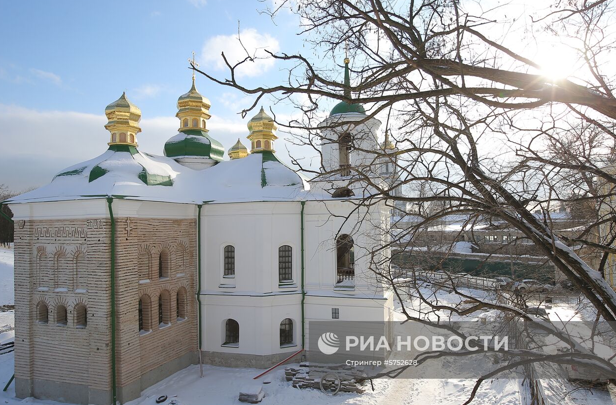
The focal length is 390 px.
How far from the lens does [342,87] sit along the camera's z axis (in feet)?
11.7

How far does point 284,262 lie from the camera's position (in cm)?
1491

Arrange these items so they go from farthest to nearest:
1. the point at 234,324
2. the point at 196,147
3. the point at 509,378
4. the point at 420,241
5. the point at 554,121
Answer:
the point at 196,147, the point at 234,324, the point at 509,378, the point at 420,241, the point at 554,121

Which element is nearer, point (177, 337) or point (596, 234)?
point (596, 234)

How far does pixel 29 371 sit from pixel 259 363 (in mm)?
7158

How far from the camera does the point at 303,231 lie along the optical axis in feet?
48.7

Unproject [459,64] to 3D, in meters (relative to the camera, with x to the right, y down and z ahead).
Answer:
(1.16, -1.06, 3.01)

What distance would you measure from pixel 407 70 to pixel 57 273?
41.9 feet

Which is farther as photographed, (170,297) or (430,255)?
(170,297)

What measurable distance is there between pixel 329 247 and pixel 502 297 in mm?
9371

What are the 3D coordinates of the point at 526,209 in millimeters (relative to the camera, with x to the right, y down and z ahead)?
(2383, 78, 4264)

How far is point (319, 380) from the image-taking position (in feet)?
41.2

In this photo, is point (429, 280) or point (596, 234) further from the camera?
point (596, 234)

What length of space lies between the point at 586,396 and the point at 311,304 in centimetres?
860

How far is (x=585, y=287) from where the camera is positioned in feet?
12.8

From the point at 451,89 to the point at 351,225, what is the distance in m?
11.2

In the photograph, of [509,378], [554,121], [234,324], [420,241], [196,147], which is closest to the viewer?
[554,121]

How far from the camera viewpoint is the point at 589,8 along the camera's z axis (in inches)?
132

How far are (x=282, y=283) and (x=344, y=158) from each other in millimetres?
5283

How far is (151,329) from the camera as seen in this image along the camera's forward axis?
1282 cm

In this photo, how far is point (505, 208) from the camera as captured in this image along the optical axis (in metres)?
4.04

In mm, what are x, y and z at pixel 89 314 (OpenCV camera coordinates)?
(-6432, 3289, 11535)

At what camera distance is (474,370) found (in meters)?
14.3
